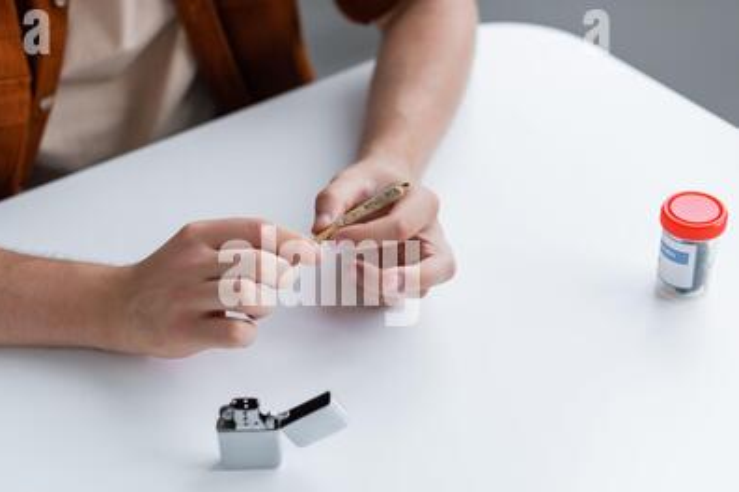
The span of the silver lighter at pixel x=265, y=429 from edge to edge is 0.04 meters.
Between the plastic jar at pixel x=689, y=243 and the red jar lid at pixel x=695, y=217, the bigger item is the plastic jar.
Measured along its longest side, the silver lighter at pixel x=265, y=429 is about 0.08 meters.
